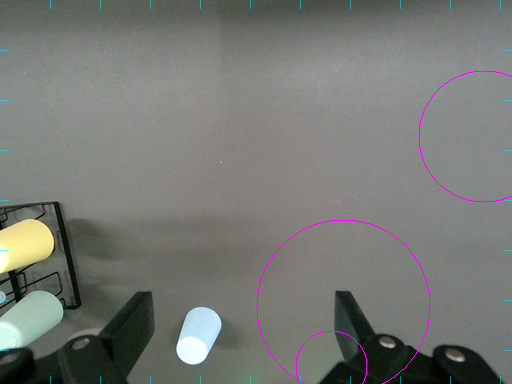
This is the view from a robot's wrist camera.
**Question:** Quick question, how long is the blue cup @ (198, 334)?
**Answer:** 105 mm

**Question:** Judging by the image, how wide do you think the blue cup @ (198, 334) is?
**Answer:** 66 mm

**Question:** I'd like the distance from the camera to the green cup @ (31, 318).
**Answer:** 505 mm

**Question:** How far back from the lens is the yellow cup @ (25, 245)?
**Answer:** 491 mm

